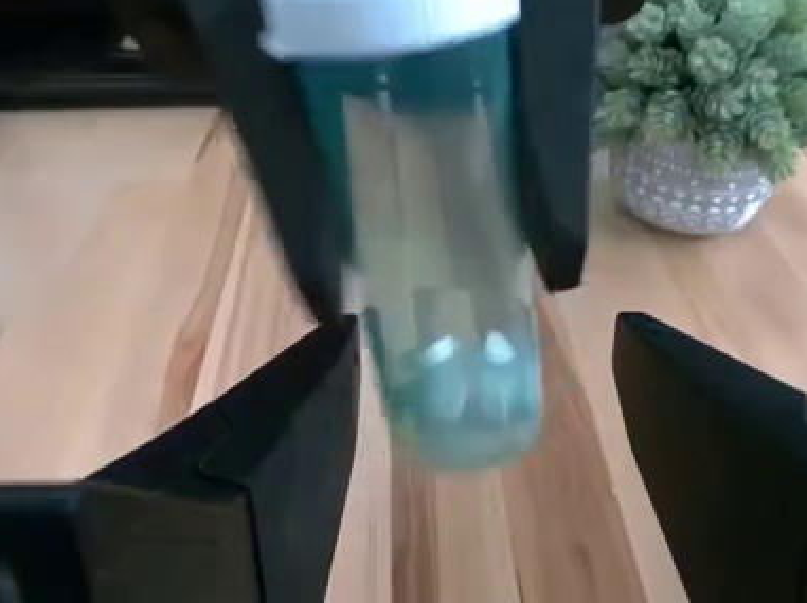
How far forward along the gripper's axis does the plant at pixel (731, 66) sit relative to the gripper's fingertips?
Around 23.2 cm.
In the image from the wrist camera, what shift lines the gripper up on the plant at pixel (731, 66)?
12.9 cm to the right, then 1.1 cm up.
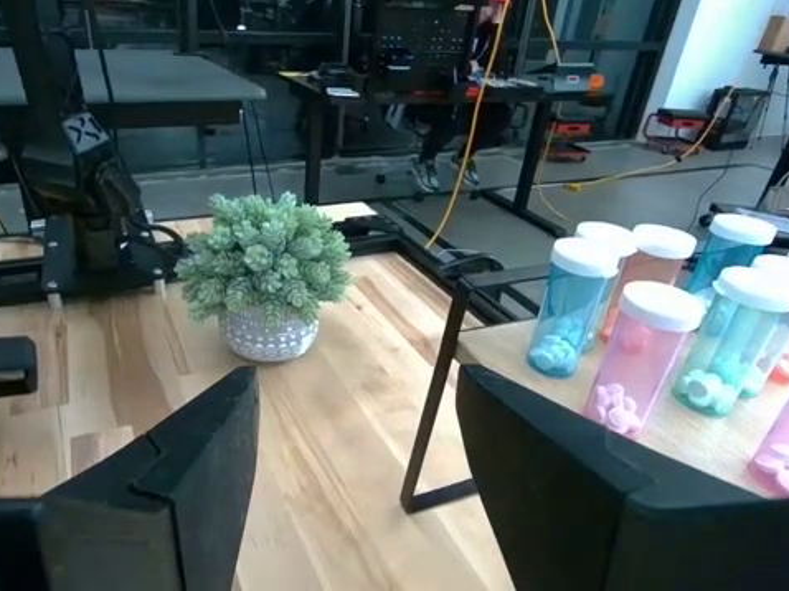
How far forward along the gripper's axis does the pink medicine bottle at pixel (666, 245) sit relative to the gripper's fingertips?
Around 14.3 cm.
